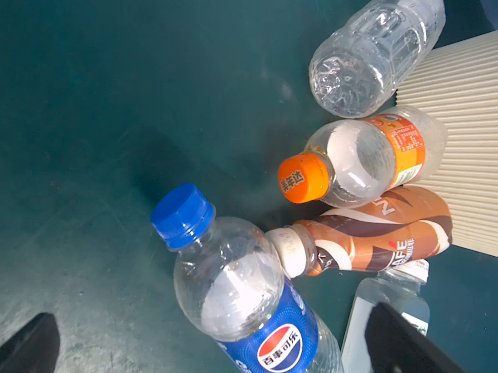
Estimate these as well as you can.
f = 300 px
[request] How far should the hand move laterally to line up with the orange cap at (x=303, y=174)?
Options: 2.4 inches to the left | 2.4 inches to the right
[reply] 2.4 inches to the right
[request] How far are the pincers' tips from the blue-capped bottle at (x=239, y=300)?
Options: 4.0 inches | 6.4 inches | 2.6 inches | 10.1 inches
[reply] 2.6 inches
[request] Going 2 inches along the direction the fingers point: short of the orange cap at (x=303, y=174) still?
Options: No | Yes
[reply] Yes
